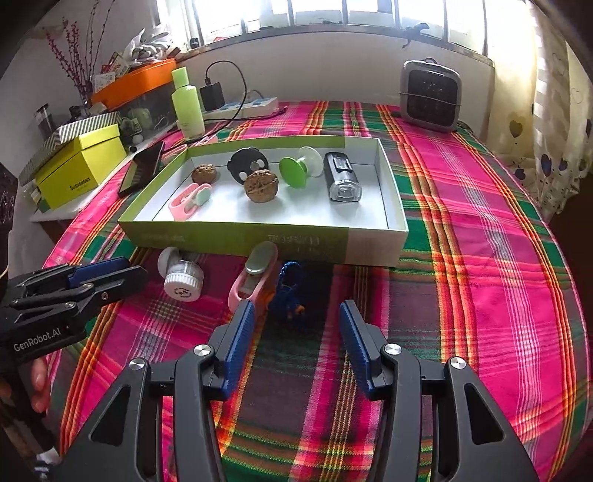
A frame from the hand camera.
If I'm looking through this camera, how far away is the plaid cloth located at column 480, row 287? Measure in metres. 0.127 metres
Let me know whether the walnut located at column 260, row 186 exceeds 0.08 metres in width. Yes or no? No
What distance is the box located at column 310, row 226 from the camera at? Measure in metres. 0.133 metres
